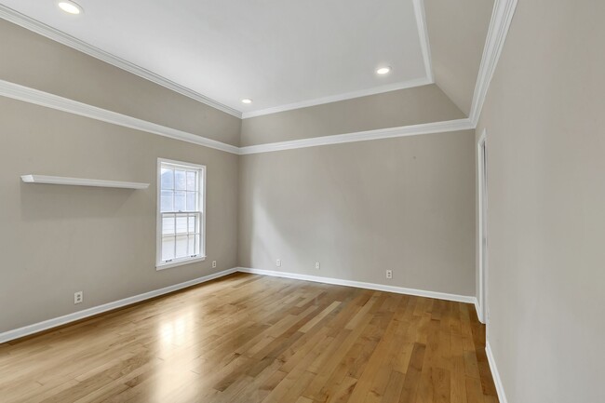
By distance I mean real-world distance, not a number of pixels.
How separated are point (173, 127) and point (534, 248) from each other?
15.5ft

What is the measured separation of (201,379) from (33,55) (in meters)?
3.61

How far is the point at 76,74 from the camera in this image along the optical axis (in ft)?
10.7

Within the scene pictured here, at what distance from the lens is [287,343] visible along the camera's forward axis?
286cm

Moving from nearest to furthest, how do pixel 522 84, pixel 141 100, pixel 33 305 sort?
pixel 522 84
pixel 33 305
pixel 141 100

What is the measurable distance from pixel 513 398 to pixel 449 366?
82 centimetres

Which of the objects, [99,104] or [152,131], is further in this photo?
[152,131]

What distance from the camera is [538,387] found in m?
1.23

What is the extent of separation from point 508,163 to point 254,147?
470cm

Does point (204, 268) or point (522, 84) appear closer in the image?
point (522, 84)

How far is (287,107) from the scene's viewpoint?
5129 millimetres

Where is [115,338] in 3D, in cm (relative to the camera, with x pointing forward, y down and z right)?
(295, 144, -196)

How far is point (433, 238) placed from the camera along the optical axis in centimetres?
423

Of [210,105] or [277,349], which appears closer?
[277,349]

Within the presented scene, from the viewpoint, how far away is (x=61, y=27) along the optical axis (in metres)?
2.95

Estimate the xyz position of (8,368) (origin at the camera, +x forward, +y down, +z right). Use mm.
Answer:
(2389, 1418, -2499)

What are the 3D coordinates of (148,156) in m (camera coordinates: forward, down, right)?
(4.20, -0.67, -2.30)

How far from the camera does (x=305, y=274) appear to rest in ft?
17.3

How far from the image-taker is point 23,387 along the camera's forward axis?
214cm

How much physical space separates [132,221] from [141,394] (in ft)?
8.39

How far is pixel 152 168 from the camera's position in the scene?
425 centimetres

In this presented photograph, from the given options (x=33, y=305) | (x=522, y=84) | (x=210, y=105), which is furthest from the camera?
(x=210, y=105)

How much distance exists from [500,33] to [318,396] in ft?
9.30
